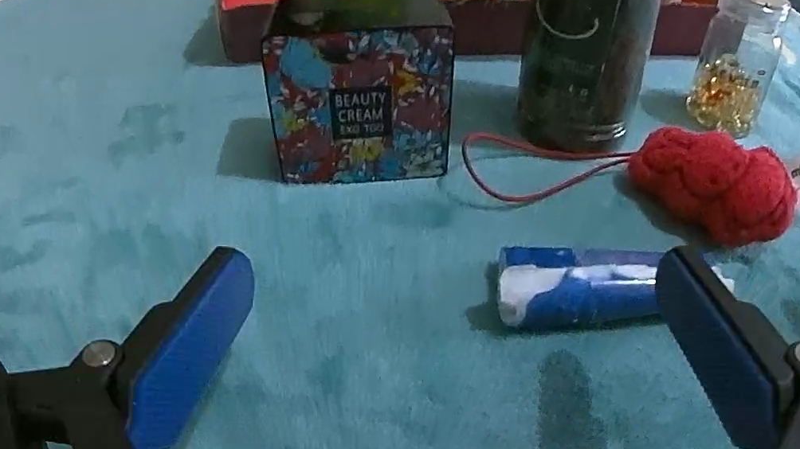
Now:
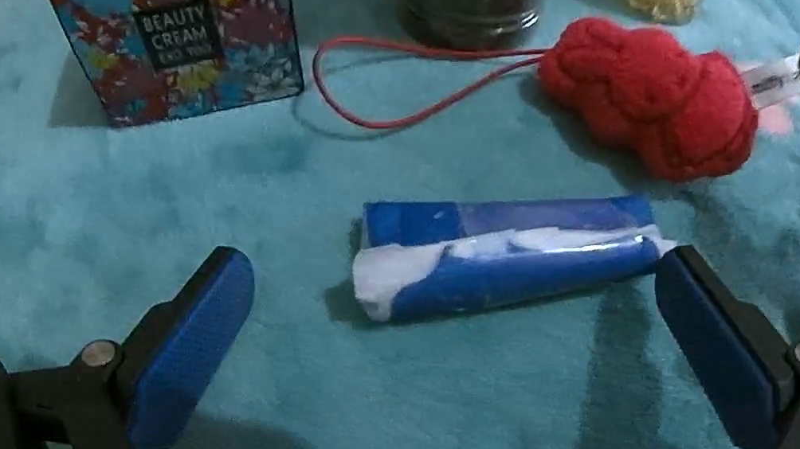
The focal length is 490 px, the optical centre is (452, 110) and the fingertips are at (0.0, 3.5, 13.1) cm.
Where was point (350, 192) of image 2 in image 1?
[487, 244]
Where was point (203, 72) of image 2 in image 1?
[372, 146]
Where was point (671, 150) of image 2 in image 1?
[729, 218]
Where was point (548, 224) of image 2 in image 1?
[640, 263]
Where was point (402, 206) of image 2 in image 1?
[531, 249]
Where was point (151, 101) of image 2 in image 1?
[323, 165]
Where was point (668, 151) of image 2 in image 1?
[728, 220]
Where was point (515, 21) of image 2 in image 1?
[610, 130]
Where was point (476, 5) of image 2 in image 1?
[583, 115]
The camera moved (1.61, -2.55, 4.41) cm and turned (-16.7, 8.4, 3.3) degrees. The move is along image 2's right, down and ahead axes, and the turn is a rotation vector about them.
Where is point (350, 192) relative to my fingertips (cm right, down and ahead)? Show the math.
In image 1: (487, 244)
Lens distortion: small
Corrected for the turn = (487, 244) rotated by (16.7, -8.4, -3.3) degrees = (418, 98)
Shift in y = 98 − 192 = -94 px
Pixels from centre = 98 − 110 = -12 px
Depth = (focal length × move down − pixels from centre × move ahead) ÷ shift = (490 × (-2.55) − (-12) × 4.41) ÷ (-94) = (-1249.5 − (-52.92)) ÷ (-94) = -1196.58 ÷ (-94) = 12.7 cm
Right of the camera = (x − centre x) × depth ÷ focal length = (350 − 452) × 12.7 ÷ 490 = -2.6 cm
Down from the camera = (y − centre y) × depth ÷ focal length = (192 − 110) × 12.7 ÷ 490 = 2.1 cm
Offset = (right, down, depth) − fingertips = (-2.6, 2.1, 12.7) − (0.0, 3.5, 13.1) = (-2.6, -1.4, -0.4) cm
Between the fingers? maybe
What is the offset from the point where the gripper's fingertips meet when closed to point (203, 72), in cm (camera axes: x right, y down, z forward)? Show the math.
In image 1: (372, 146)
Lens distortion: too large to triangulate
Depth ≈ 13.2 cm
Right of the camera ≈ -7.4 cm
Down from the camera ≈ -1.1 cm
Offset = (right, down, depth) − fingertips = (-7.4, -1.1, 13.2) − (0.0, 3.5, 13.1) = (-7.4, -4.6, 0.1) cm
Between the fingers? no
